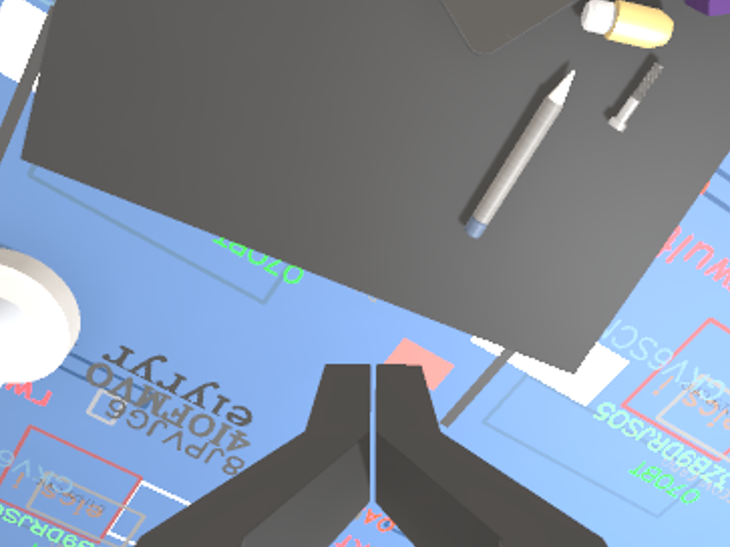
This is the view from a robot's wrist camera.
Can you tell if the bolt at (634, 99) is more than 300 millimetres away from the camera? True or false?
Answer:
True.
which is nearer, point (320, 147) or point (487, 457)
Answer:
Point (320, 147).
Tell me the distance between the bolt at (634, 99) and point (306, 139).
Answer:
Approx. 178 millimetres.
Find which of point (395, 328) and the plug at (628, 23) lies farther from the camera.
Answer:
Point (395, 328).
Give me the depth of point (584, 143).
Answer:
Approx. 412 millimetres.
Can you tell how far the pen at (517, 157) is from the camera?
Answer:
Approx. 407 millimetres.
